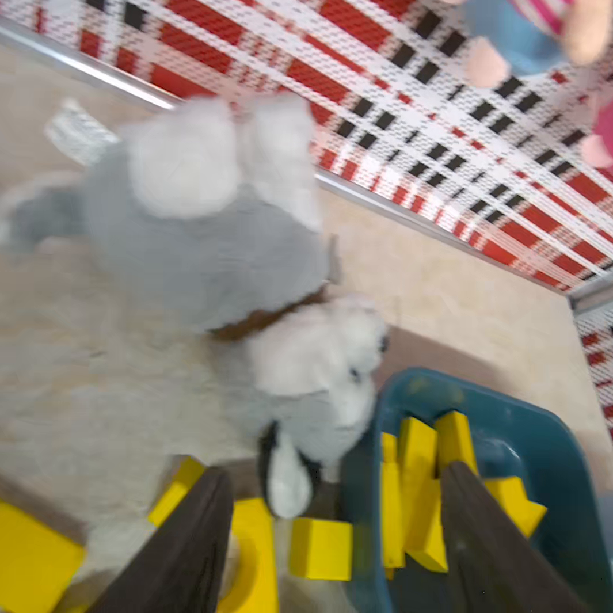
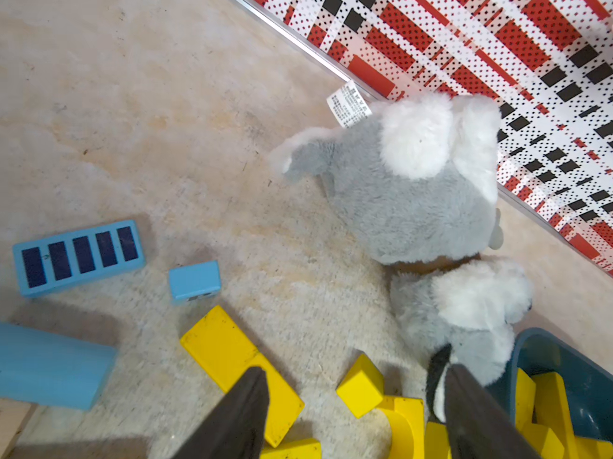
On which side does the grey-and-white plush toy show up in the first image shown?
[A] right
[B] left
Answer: B
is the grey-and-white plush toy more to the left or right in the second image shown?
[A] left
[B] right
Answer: B
